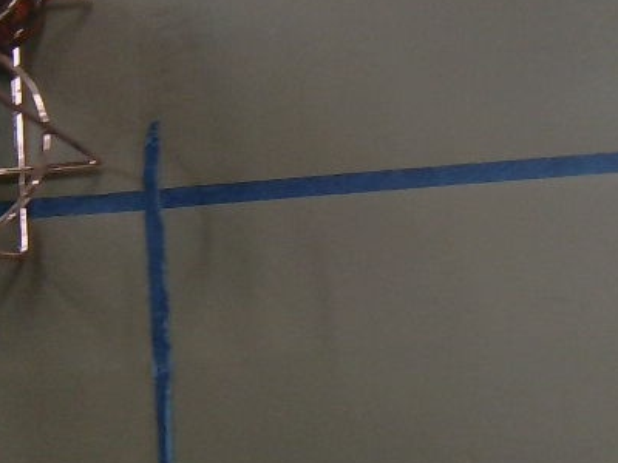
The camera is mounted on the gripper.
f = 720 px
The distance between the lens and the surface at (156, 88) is 37.0 cm.
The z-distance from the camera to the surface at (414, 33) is 35.9 cm.
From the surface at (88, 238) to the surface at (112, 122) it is 5.9 cm.
